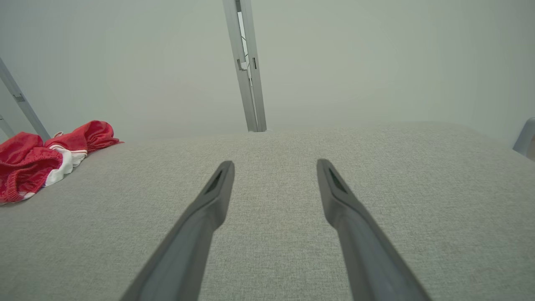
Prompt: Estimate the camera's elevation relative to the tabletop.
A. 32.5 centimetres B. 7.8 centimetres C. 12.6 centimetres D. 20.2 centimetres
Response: D

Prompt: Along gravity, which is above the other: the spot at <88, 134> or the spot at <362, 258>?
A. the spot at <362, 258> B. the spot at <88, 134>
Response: A

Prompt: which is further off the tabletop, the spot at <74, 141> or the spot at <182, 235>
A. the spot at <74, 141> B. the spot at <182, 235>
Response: B

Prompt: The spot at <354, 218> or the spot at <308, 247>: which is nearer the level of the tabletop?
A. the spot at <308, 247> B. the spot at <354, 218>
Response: A

